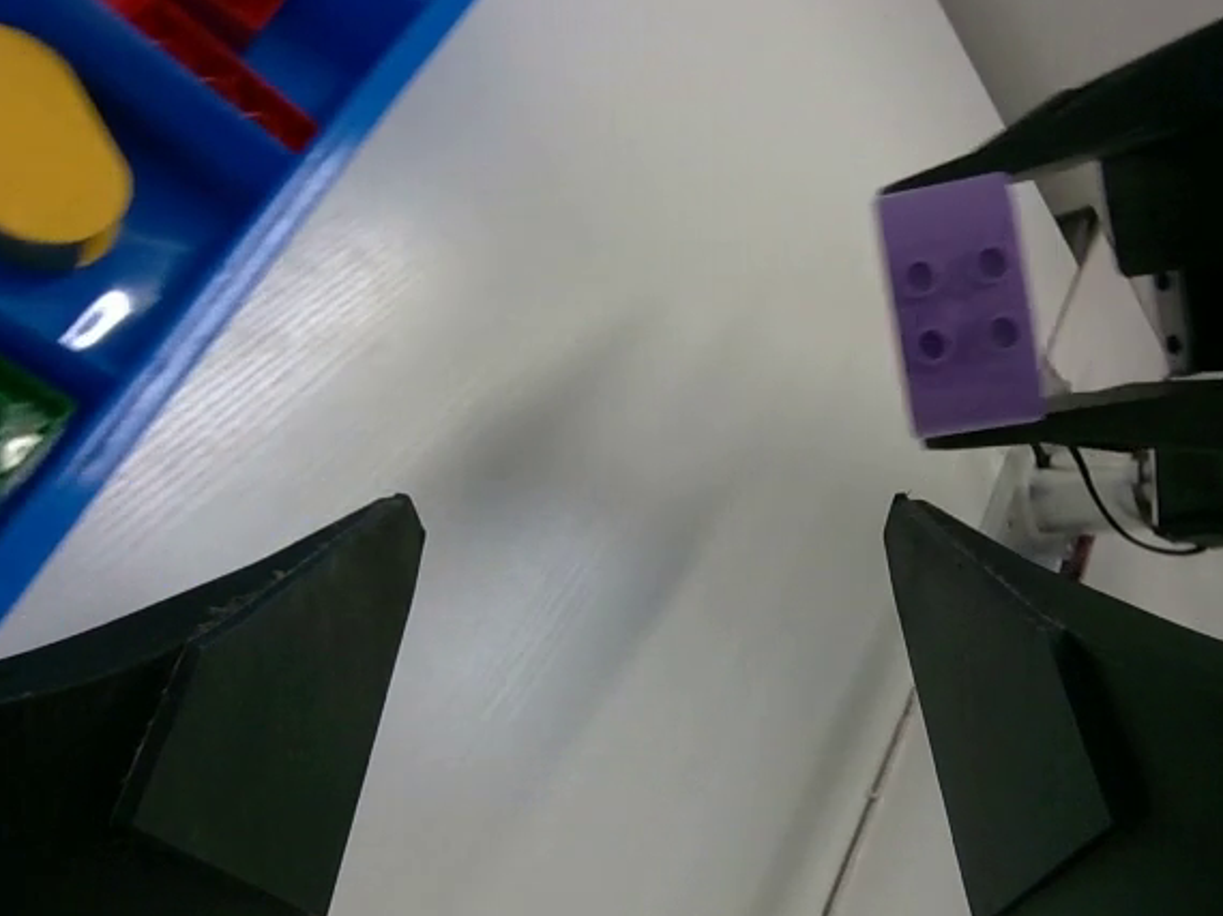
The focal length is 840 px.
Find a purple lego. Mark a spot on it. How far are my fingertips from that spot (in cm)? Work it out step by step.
Where the fingertips would meet: at (648, 517), depth ≈ 14.9 cm
Purple lego: at (951, 252), depth ≈ 19.8 cm
Ahead = object depth − fingertip depth = 19.8 − 14.9 = 4.9 cm
Right of the fingertips ≈ 6.9 cm
Down from the fingertips ≈ -5.7 cm
Distance = √(ahead² + right² + down²) = √(4.9² + 6.9² + (-5.7)²) = 10.2 cm
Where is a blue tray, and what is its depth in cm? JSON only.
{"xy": [112, 331], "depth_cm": 26.5}
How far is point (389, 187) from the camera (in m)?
0.340
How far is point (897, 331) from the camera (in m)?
0.203
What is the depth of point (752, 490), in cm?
44.7
